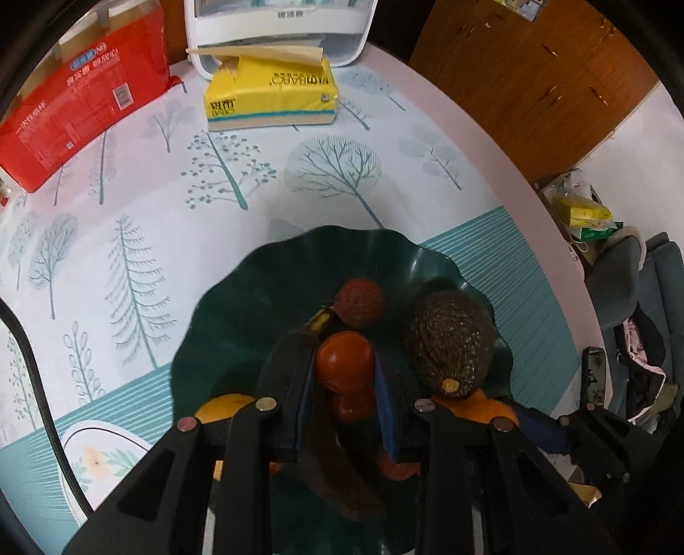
From the camera, how far is the dark avocado @ (449, 341) in cm?
=> 12.7 centimetres
From the camera, how far is the dark green scalloped bowl @ (240, 308) in cm?
=> 15.3 centimetres
From the camera, how far is the red tomato @ (344, 362) in cm?
=> 10.5 centimetres
From the camera, how far is the red lychee @ (359, 301) in cm?
=> 15.7 centimetres
From the camera, how far is the yellow tissue pack @ (269, 96) in cm?
=> 19.1 centimetres
